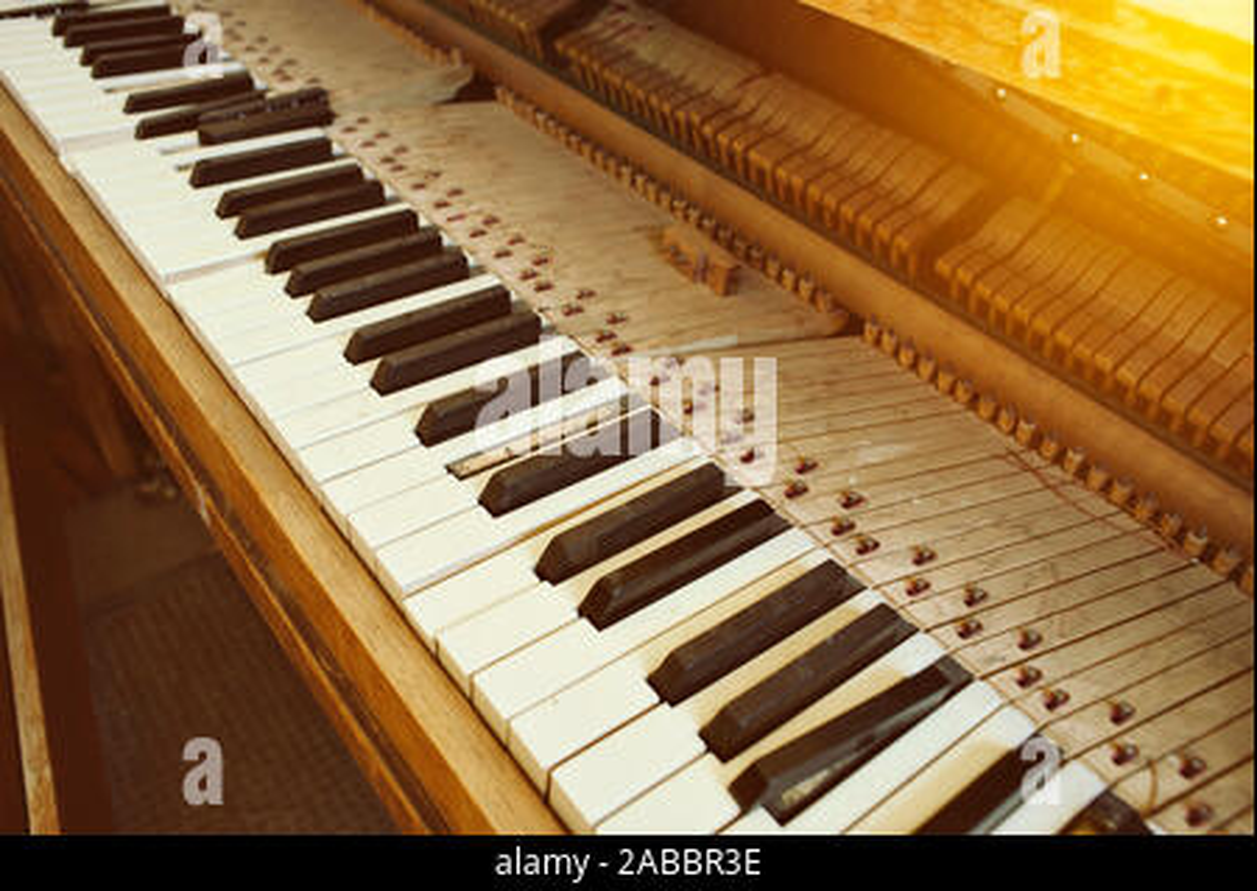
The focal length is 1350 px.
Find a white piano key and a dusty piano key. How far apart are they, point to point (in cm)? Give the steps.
White piano key: at (635, 668), depth ≈ 45.0 cm
Dusty piano key: at (685, 766), depth ≈ 42.5 cm
Difference in the image plane ≈ 3.1 cm
Depth difference = 45.0 − 42.5 = 2.5 cm
Distance = √(difference in the image plane² + depth difference²) = √(3.1² + 2.5²) = 4.0 cm
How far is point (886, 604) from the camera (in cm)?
46.8
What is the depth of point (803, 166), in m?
0.57
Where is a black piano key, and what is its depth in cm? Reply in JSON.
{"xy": [844, 744], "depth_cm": 42.5}
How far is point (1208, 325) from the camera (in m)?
0.46
